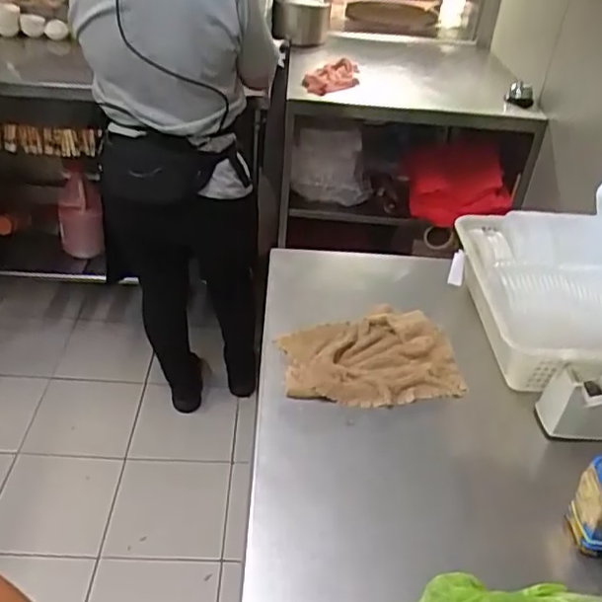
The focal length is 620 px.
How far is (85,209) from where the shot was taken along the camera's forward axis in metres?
2.201

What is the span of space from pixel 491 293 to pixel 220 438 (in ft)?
4.104

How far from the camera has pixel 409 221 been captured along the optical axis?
85.23 inches

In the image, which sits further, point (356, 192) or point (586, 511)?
point (356, 192)

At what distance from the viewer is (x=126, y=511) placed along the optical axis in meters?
1.732

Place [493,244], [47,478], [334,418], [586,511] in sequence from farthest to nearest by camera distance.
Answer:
[47,478]
[493,244]
[334,418]
[586,511]

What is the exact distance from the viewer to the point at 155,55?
1.466 metres

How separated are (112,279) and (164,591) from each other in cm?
104.3

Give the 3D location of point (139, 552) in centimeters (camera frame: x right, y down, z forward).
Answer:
(-41.5, 64.5, 159.9)

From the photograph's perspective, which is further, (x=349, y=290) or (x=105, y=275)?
(x=105, y=275)

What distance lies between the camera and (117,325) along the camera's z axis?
224.3 centimetres

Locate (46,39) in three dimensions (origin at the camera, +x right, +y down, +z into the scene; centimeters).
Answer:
(-98.7, -101.4, 241.6)

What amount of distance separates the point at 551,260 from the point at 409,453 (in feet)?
1.527

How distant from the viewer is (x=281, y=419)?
2.613 feet

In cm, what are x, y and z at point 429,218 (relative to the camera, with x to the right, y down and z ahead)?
(44.2, -28.3, 213.4)

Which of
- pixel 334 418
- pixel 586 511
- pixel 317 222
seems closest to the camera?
pixel 586 511

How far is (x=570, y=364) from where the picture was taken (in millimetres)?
793

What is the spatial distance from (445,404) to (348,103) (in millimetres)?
1322

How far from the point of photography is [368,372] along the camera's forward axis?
2.801ft

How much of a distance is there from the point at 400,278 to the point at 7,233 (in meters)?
1.895

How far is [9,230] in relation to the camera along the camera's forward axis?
2.444 m

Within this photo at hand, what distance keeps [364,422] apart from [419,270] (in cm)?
40.8

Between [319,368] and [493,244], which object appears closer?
[319,368]
